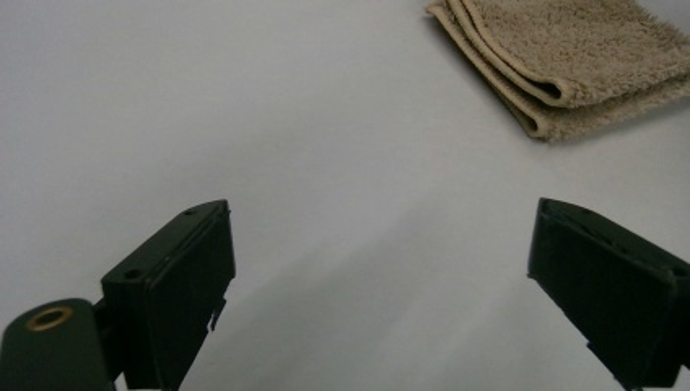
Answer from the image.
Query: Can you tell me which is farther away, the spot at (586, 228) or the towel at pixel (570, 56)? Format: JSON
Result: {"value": "towel at pixel (570, 56)"}
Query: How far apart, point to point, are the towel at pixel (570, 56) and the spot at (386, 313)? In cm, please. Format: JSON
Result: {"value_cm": 18.6}
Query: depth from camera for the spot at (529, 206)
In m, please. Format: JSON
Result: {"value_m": 0.157}
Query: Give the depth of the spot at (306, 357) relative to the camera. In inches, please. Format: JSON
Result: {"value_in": 4.7}
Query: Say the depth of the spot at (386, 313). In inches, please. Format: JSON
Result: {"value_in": 5.0}
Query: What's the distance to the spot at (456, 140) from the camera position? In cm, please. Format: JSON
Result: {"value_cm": 17.5}
